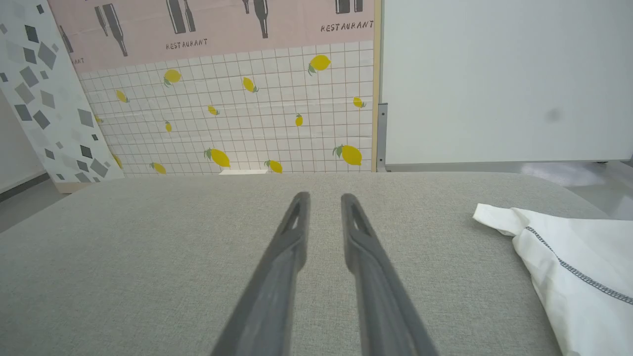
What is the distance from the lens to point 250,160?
108.1cm

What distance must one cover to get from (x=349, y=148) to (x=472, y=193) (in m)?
0.61

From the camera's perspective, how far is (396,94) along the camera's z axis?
1.00 meters

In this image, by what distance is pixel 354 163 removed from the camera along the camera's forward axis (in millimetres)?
1004

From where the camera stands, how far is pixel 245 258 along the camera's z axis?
30.0 centimetres

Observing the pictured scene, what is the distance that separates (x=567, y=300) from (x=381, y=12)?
2.785 feet

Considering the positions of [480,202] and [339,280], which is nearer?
[339,280]

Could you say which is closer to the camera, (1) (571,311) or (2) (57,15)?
(1) (571,311)

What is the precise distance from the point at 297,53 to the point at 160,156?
0.82 m

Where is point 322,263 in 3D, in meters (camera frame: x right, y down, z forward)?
(0.008, 0.099, 0.280)

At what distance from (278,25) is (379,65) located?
1.221 feet

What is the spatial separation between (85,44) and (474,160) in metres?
1.73

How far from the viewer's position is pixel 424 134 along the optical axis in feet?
3.47

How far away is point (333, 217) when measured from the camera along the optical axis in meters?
0.35

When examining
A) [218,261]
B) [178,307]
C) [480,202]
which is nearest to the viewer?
[178,307]

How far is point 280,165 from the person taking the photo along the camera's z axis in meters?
1.07

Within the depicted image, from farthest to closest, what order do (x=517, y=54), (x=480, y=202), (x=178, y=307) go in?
(x=517, y=54), (x=480, y=202), (x=178, y=307)

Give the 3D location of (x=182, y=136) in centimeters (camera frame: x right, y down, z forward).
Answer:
(-59.6, -18.5, 107.7)

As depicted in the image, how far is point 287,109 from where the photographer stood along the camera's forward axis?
94.5 centimetres

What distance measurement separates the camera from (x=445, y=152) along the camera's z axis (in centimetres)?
108.2

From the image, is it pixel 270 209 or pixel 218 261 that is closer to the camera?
pixel 218 261

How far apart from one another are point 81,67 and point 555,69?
6.267 feet

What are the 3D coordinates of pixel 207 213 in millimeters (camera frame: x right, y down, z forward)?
(-176, 58, 395)
